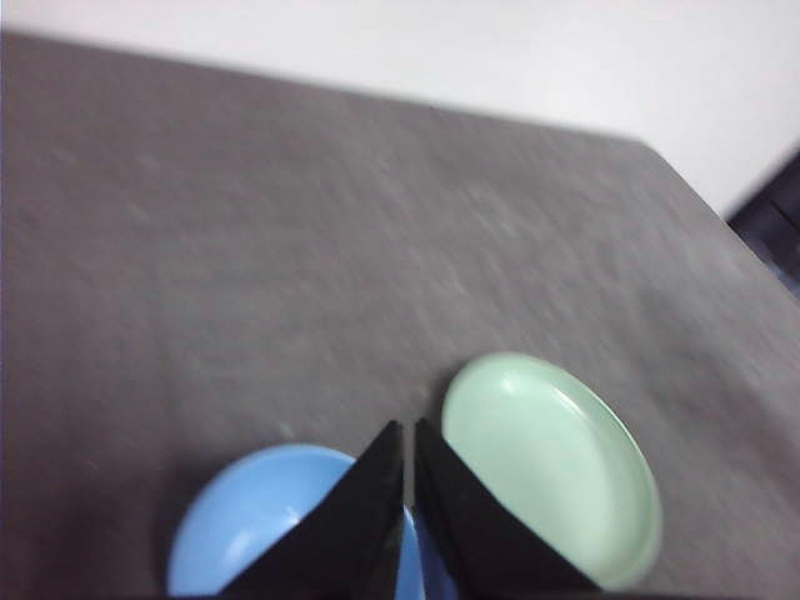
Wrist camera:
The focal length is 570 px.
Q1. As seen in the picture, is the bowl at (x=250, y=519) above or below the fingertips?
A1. below

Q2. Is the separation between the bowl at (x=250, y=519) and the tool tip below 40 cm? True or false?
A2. true

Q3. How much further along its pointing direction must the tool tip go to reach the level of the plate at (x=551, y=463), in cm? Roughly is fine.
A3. approximately 30 cm

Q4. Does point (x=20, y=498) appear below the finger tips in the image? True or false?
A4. true

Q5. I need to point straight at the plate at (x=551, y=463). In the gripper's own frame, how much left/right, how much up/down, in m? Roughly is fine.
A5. right: 0.12 m, down: 0.23 m

